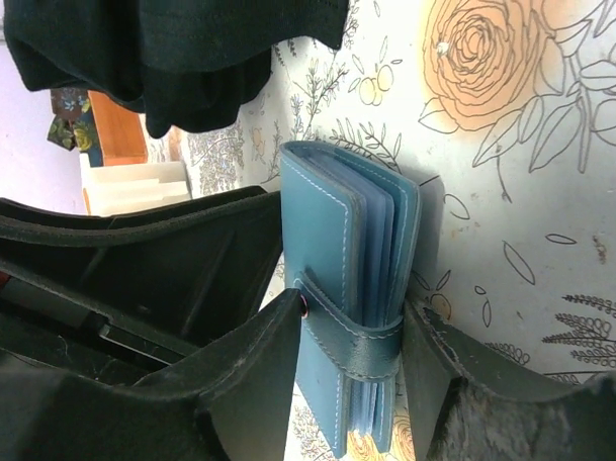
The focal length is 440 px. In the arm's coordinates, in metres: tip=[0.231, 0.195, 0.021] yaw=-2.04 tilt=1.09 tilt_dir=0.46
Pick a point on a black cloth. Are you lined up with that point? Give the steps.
Black cloth: at (173, 55)
Spot straight below the gripper: (349, 301)
Gap right in the picture ≈ -0.065 m
Gap up in the picture ≈ 0.081 m
Picture right, in the arm's axes = (cos(yaw), sin(yaw)) = (cos(-2.04), sin(-2.04)) = (-0.452, -0.892)
Picture up, in the arm's axes = (-sin(yaw), cos(yaw)) = (0.892, -0.452)
Move = gap right * picture right + gap up * picture up = -0.065 * (-0.452, -0.892) + 0.081 * (0.892, -0.452) = (0.102, 0.021) m
Target = tip + move = (0.231, 0.195) + (0.102, 0.021) = (0.333, 0.216) m
Distance to move = sqrt(0.102^2 + 0.021^2) = 0.104 m
Lined up (within 0.02 m)? 0.104 >= 0.02, so no
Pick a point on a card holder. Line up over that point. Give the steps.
Card holder: at (349, 199)
Spot straight below the gripper: (349, 301)
Gap right in the picture ≈ 0.012 m
Gap up in the picture ≈ 0.038 m
Picture right, in the arm's axes = (cos(yaw), sin(yaw)) = (cos(-2.04), sin(-2.04)) = (-0.452, -0.892)
Picture up, in the arm's axes = (-sin(yaw), cos(yaw)) = (0.892, -0.452)
Move = gap right * picture right + gap up * picture up = 0.012 * (-0.452, -0.892) + 0.038 * (0.892, -0.452) = (0.028, -0.028) m
Target = tip + move = (0.231, 0.195) + (0.028, -0.028) = (0.259, 0.167) m
Distance to move = sqrt(0.028^2 + (-0.028)^2) = 0.040 m
Lined up already (within 0.02 m)? 0.040 >= 0.02, so no
